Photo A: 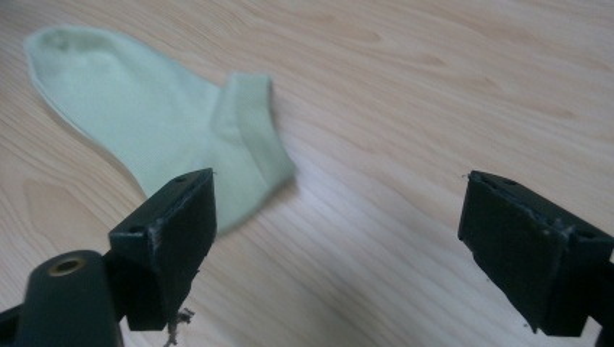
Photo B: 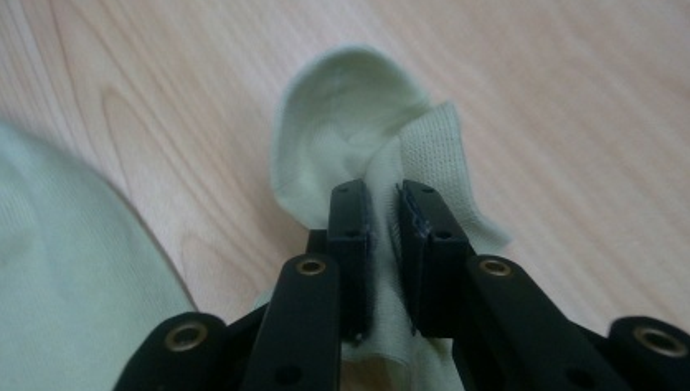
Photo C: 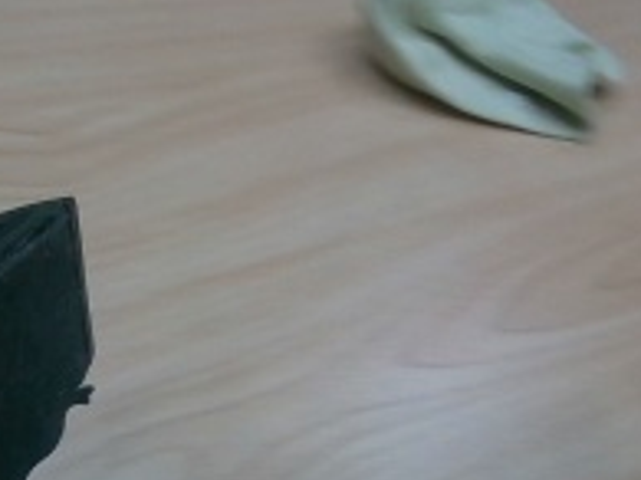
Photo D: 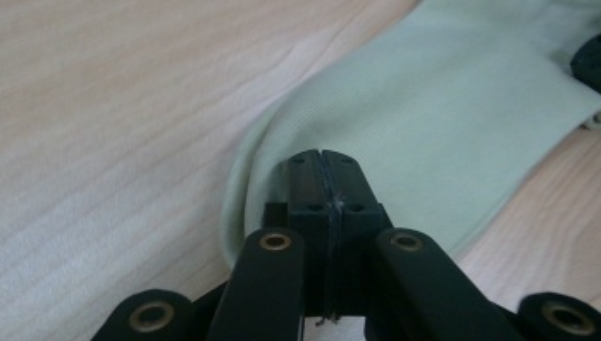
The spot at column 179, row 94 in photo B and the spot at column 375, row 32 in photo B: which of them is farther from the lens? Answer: spot at column 375, row 32 in photo B
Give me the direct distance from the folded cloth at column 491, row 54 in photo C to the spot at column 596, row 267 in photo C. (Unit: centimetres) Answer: 10.6
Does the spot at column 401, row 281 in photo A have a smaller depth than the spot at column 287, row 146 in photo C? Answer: yes
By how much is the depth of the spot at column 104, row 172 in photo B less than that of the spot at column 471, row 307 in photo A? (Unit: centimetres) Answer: 2.5
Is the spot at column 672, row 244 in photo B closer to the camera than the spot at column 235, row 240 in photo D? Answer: no
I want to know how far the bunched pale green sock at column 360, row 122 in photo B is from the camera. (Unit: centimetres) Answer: 10.2
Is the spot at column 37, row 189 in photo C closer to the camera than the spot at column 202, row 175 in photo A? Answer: no
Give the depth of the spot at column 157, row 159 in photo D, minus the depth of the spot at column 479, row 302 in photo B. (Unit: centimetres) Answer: 5.7
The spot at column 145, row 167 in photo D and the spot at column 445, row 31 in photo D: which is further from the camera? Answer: spot at column 445, row 31 in photo D
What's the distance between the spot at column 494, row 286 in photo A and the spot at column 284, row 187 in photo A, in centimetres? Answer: 11.1
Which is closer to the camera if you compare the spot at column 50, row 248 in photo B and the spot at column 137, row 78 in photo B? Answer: spot at column 50, row 248 in photo B
